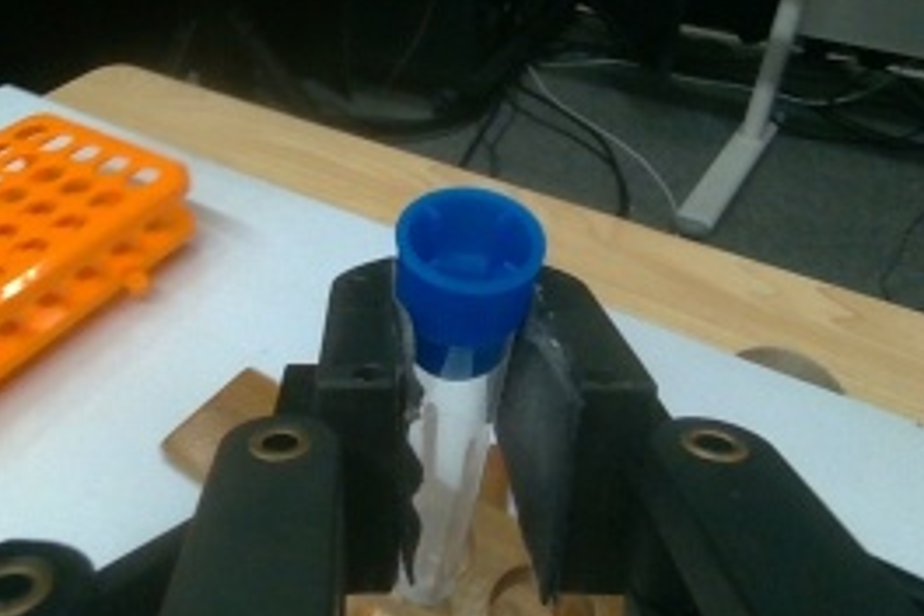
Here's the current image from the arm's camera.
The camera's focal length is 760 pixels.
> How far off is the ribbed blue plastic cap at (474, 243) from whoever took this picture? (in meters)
0.079 meters
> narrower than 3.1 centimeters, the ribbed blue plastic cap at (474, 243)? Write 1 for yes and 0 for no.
1
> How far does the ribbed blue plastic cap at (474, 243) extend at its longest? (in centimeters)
1.9 centimeters
